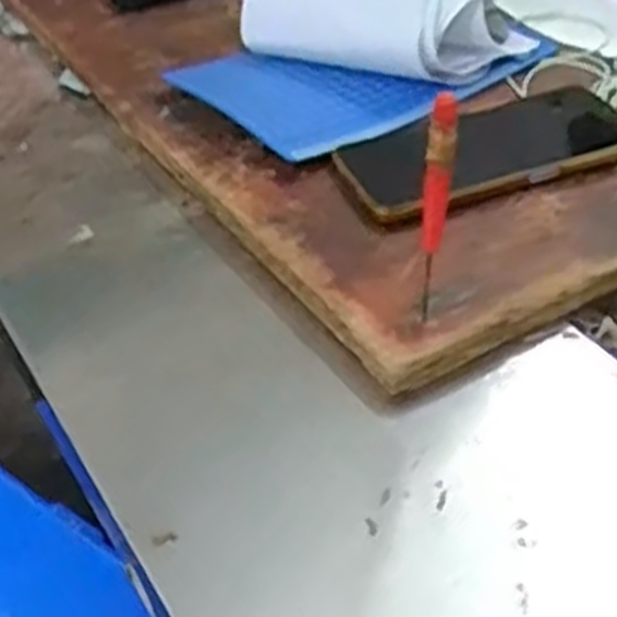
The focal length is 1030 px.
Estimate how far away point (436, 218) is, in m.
0.441
